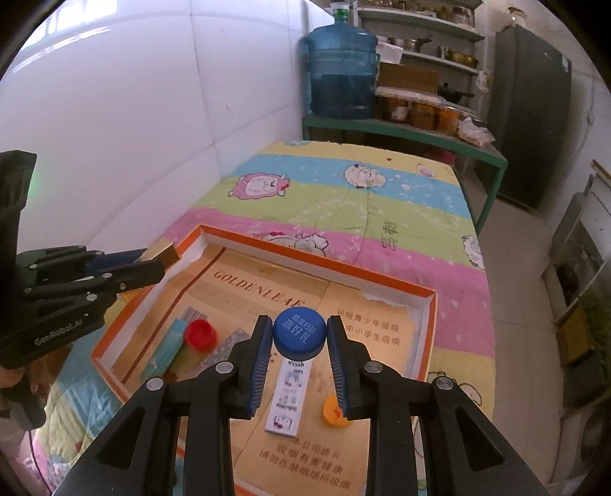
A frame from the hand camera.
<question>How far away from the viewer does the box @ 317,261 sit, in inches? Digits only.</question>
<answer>9.8</answer>
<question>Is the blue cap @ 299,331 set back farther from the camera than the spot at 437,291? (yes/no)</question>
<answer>No</answer>
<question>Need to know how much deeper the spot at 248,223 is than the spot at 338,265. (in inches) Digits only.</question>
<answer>4.1</answer>
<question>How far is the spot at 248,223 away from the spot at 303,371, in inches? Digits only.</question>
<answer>9.3</answer>
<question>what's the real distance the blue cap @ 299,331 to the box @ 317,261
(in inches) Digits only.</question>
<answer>5.4</answer>
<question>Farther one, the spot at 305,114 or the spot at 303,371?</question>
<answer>spot at 305,114</answer>
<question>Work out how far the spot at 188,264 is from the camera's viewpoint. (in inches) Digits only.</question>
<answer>11.3</answer>
